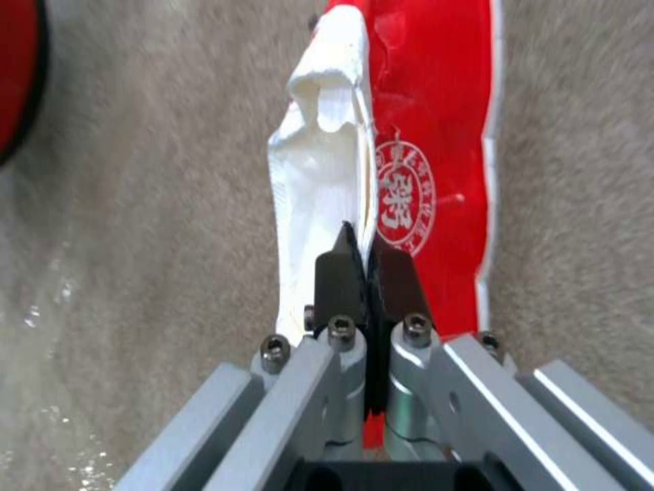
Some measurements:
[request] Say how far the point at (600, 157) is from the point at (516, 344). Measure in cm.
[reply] 8.3
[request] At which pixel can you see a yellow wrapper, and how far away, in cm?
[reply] not in view
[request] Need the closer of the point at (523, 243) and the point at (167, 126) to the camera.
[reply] point at (523, 243)
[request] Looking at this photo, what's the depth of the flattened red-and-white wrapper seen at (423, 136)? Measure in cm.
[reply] 16.3
